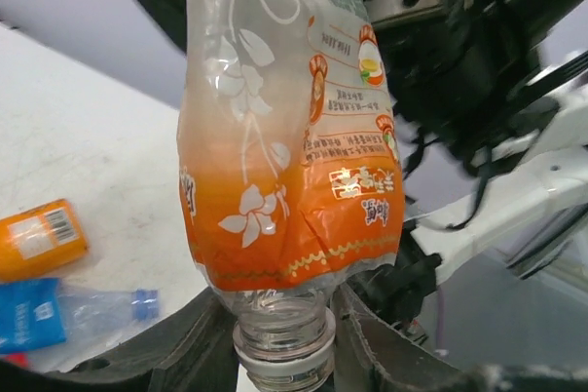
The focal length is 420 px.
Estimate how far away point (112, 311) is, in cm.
42.6
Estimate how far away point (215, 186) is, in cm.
8.2
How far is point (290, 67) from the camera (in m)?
0.09
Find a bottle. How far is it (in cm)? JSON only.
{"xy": [32, 241], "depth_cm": 39.5}
